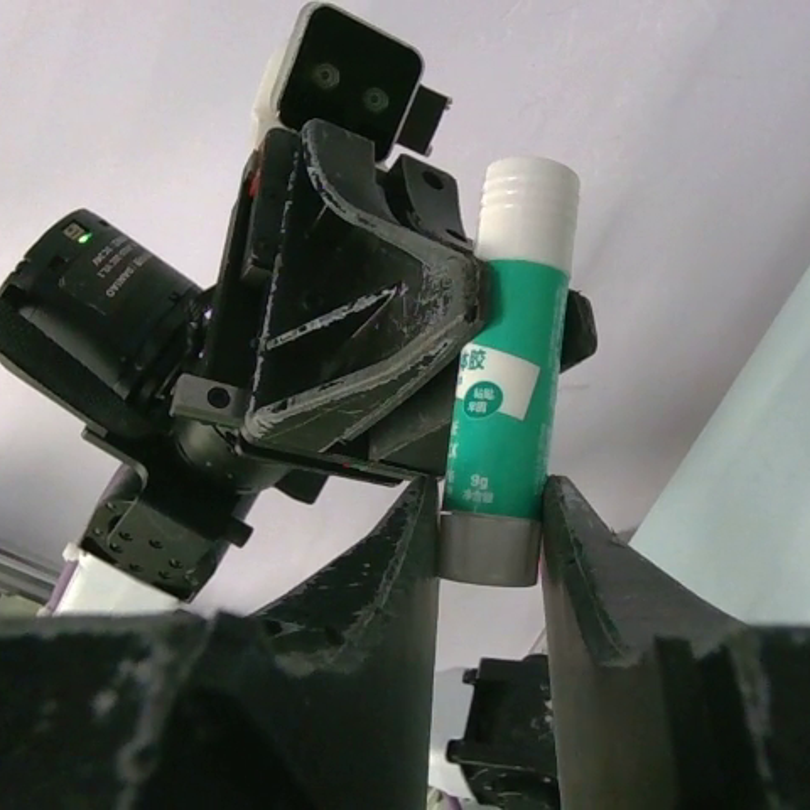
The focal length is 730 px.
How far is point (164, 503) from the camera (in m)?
0.290
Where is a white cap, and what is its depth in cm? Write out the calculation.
Location: (530, 186)
Opposite edges: (523, 258), (535, 158)
Apparent size = sqrt((535 - 523)^2 + (258 - 158)^2) = 101 px
True size: about 2.0 cm
Depth = focal length * true size / apparent size = 730 * 2.0 / 101 = 14.5 cm
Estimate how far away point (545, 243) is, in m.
0.138
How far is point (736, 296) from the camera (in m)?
0.687
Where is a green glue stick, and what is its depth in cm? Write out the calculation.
Location: (500, 434)
Opposite edges: (484, 584), (531, 157)
Apparent size = sqrt((531 - 484)^2 + (584 - 157)^2) = 430 px
True size: about 8.0 cm
Depth = focal length * true size / apparent size = 730 * 8.0 / 430 = 13.6 cm
